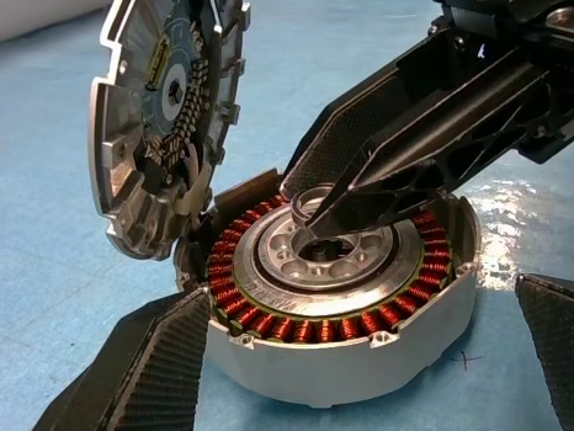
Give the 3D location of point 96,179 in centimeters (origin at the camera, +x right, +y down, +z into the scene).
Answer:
(-3.5, -0.7, 9.2)

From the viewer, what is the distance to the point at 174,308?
88mm

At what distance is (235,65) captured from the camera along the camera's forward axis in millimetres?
153

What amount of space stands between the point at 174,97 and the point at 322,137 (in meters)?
0.046

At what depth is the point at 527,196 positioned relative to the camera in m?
0.197

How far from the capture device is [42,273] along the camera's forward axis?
19.5cm

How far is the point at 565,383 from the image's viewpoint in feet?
0.277

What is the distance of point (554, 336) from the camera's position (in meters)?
0.089

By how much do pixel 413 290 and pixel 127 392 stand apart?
8.1 centimetres

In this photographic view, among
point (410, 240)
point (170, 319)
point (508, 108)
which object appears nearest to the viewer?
point (170, 319)

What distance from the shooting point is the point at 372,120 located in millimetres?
148

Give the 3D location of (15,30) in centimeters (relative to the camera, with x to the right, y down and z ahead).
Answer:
(-26.9, -18.4, 50.3)

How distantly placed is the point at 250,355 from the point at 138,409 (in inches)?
1.88

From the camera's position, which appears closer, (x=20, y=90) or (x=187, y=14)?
(x=187, y=14)

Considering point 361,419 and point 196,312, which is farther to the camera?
point 361,419

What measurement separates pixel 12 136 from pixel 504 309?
0.292 meters

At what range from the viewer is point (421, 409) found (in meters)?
0.127
